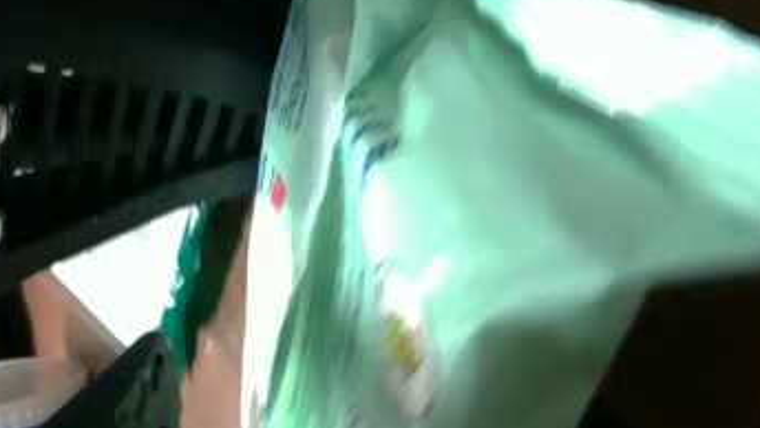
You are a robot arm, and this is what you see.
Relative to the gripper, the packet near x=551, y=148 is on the right.
